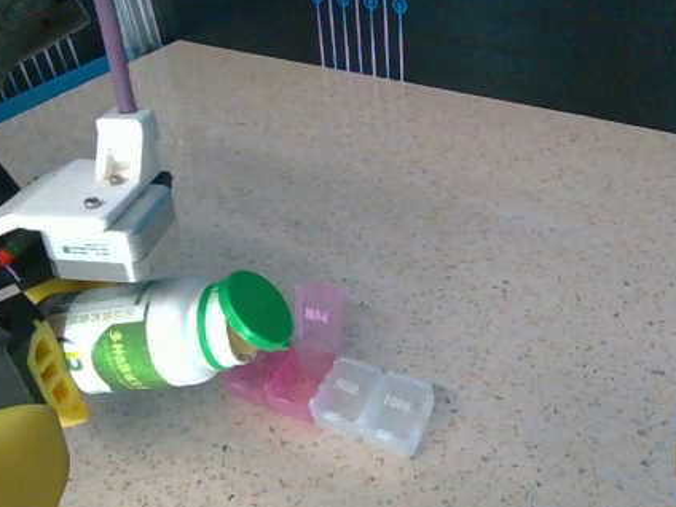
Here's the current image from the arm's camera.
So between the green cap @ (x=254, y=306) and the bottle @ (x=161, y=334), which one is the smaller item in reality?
green cap

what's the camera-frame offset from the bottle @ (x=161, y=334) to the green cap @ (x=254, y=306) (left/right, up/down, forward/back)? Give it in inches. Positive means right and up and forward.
1.5, 0.4, 0.3

